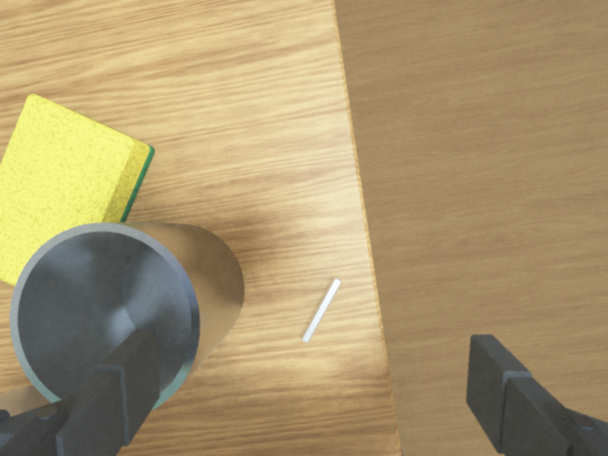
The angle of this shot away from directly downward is 5°.
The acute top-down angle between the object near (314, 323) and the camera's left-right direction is 62°.
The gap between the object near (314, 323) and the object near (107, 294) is 3.8 centimetres.
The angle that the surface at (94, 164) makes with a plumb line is 90°.
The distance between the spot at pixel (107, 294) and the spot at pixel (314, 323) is 11.8 centimetres.
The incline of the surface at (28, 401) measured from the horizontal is 88°.
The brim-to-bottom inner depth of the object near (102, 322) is 7.9 centimetres.
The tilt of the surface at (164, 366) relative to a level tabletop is 89°.
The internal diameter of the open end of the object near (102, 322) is 7.3 centimetres.
